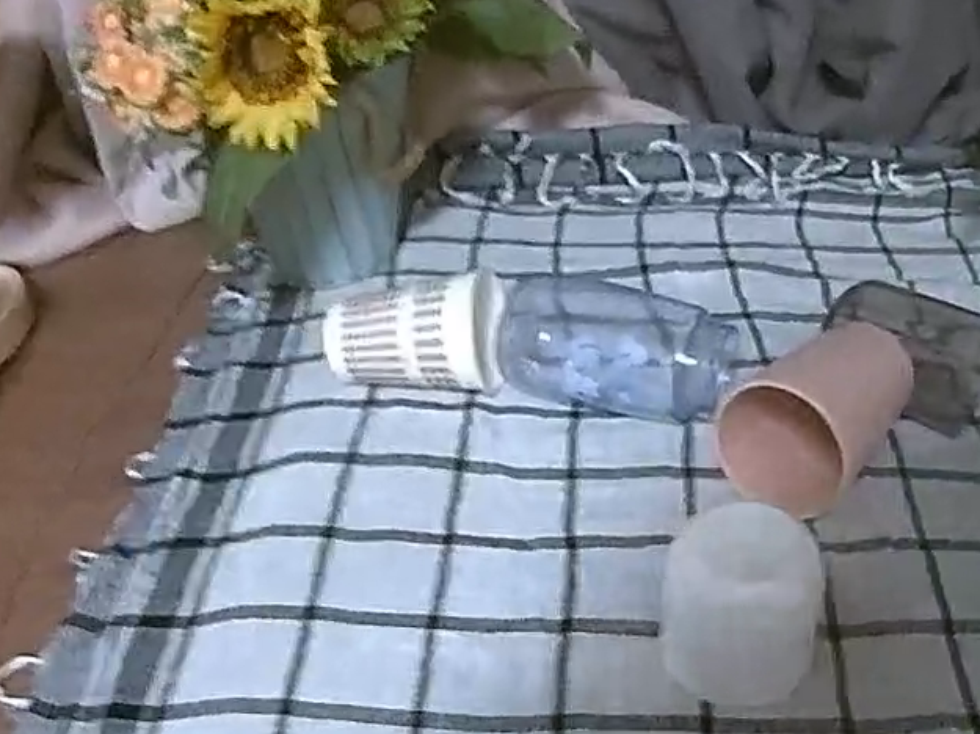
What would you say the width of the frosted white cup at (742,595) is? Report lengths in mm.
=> 60mm
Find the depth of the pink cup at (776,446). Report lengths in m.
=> 0.473m
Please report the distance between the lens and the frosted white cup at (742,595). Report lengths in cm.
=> 35.5cm
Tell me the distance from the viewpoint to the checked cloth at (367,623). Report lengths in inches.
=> 16.7in
